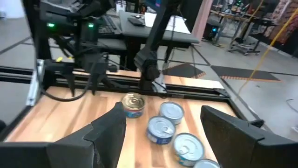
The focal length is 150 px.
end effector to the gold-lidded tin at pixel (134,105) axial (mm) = 347
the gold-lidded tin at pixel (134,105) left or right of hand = left
